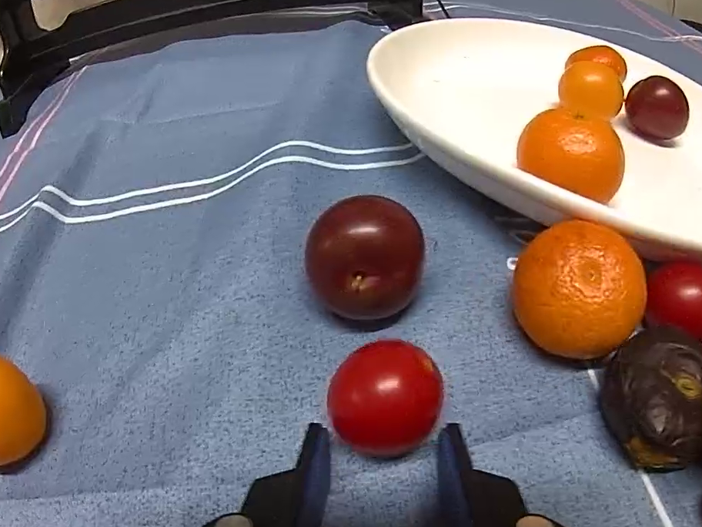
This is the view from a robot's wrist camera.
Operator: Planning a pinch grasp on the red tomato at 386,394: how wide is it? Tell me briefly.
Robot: It measures about 0.028 m.
